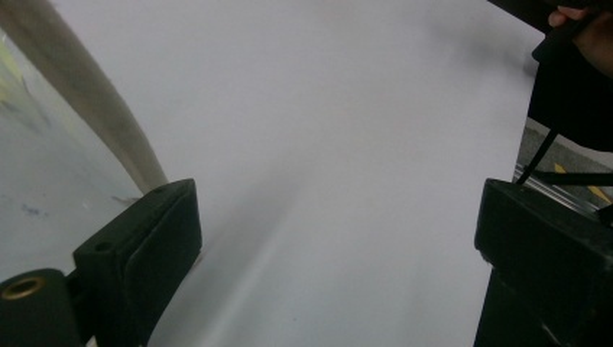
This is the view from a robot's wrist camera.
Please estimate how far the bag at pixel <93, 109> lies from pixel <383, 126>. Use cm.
The straight-line distance between the bag at pixel <93, 109> and pixel <383, 126> is 24.4 centimetres.
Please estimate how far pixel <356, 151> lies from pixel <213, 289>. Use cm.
The straight-line distance between pixel <356, 151> and pixel <213, 289> is 15.0 centimetres.
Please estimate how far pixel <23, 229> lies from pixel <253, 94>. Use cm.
The straight-line distance between pixel <23, 229> and pixel <253, 94> is 17.4 centimetres.
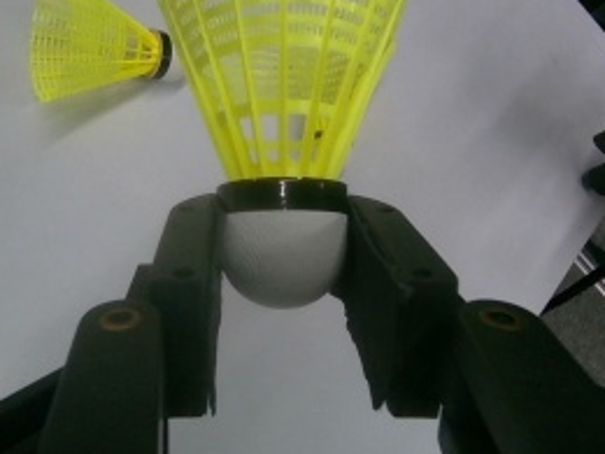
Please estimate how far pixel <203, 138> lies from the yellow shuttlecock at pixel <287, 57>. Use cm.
The straight-line distance between pixel <203, 138> and the yellow shuttlecock at pixel <287, 57> is 20.3 centimetres.
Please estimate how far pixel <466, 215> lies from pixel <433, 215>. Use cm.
The straight-line distance between pixel <466, 215> and pixel <433, 215> is 2.7 centimetres.
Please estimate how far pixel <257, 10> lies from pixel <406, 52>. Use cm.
The straight-line distance between pixel <257, 10> and pixel <406, 52> is 31.5 centimetres.
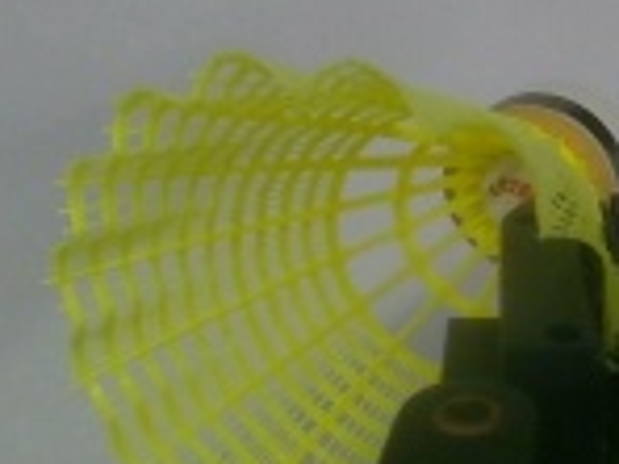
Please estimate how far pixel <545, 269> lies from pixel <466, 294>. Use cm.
The straight-line distance between pixel <545, 269> and pixel <466, 294> is 10.2 centimetres.
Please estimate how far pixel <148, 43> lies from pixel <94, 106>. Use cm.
The straight-line distance between pixel <148, 43> and pixel <94, 106> is 1.9 centimetres.
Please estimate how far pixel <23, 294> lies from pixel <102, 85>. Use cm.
The straight-line distance between pixel <23, 294> and pixel <102, 85> is 4.9 centimetres.
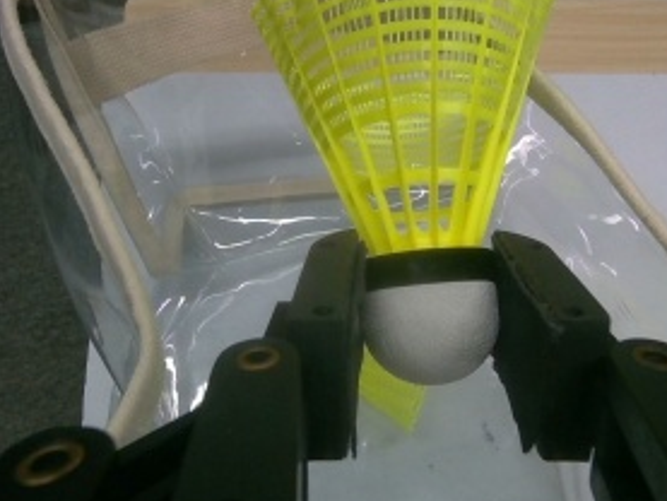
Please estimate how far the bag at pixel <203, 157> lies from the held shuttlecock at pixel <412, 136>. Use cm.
The straight-line distance between the bag at pixel <203, 157> and the held shuttlecock at pixel <412, 136> is 24.8 centimetres.
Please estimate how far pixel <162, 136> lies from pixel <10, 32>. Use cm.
The straight-line distance between pixel <162, 136> and pixel <10, 32> is 13.7 centimetres.
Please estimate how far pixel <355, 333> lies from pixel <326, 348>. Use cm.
The straight-line distance between pixel <355, 333> and pixel <326, 348> is 0.7 centimetres.
